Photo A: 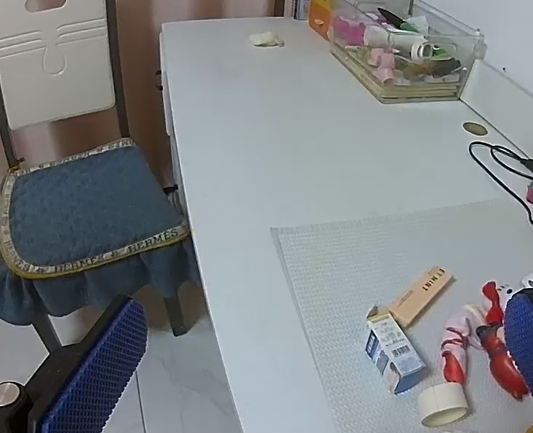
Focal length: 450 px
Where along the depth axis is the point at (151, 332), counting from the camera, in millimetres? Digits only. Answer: 1235
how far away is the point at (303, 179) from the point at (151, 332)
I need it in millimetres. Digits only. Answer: 829
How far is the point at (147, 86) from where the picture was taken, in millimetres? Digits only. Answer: 1336
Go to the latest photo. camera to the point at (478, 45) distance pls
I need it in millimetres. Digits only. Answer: 759
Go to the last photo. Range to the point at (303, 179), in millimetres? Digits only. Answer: 608
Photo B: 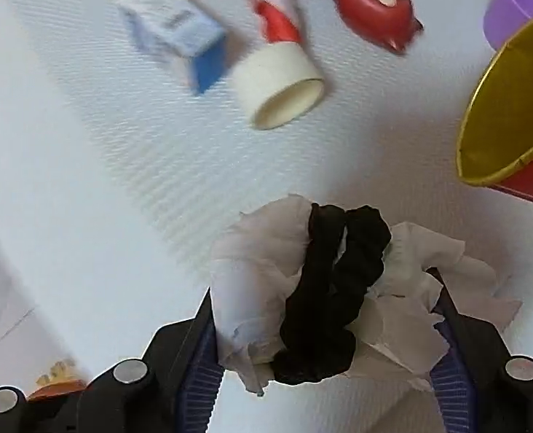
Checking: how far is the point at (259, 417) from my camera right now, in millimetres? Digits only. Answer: 187
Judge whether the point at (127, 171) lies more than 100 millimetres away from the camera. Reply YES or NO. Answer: YES
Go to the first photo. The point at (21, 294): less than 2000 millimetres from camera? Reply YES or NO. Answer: YES
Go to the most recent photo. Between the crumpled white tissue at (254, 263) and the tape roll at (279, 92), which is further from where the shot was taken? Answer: tape roll
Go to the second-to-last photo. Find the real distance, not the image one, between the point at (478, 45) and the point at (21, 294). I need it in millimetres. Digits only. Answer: 1076
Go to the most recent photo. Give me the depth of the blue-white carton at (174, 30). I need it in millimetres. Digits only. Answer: 204
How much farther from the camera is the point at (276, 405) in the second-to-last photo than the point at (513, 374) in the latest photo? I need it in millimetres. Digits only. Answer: 290
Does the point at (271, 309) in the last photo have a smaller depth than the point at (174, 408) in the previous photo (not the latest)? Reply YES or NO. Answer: YES
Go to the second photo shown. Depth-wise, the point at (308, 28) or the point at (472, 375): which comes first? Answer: point at (472, 375)
